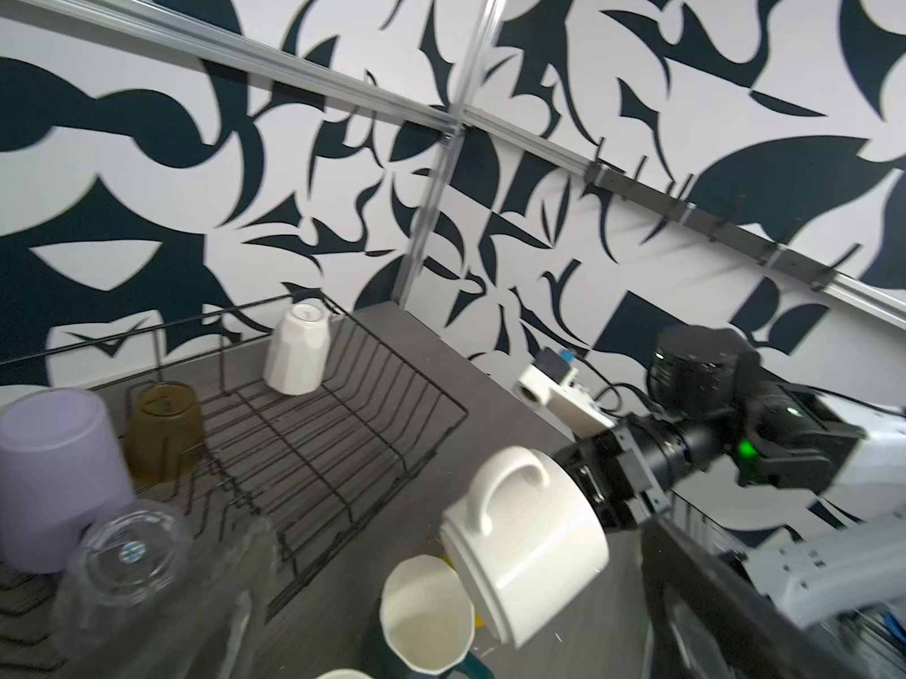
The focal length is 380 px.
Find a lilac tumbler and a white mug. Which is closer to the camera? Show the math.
Lilac tumbler: at (60, 479), depth ≈ 28.6 cm
White mug: at (520, 533), depth ≈ 22.1 cm
Depths: 22.1 < 28.6
Answer: white mug
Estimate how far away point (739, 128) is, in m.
0.591
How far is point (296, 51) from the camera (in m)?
0.516
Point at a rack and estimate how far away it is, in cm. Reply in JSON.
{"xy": [312, 458], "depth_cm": 51.3}
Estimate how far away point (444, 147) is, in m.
0.853
